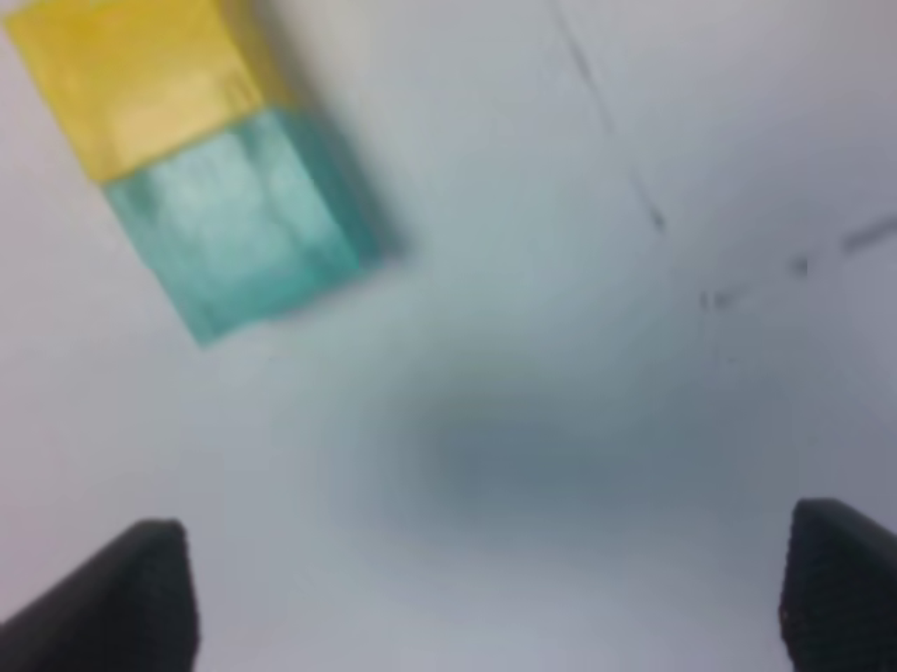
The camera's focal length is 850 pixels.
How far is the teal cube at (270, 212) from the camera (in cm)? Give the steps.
Physical size ≈ 4.7 cm
Edges: (152, 268), (344, 179)
Size in the image = sqrt((344 - 152)^2 + (268 - 179)^2) = 212 px
Depth = focal length * physical size / size in the image = 850 * 4.7 / 212 = 18.8 cm
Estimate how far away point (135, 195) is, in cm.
17.0
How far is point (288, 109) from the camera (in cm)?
18.0
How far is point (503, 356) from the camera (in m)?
0.211
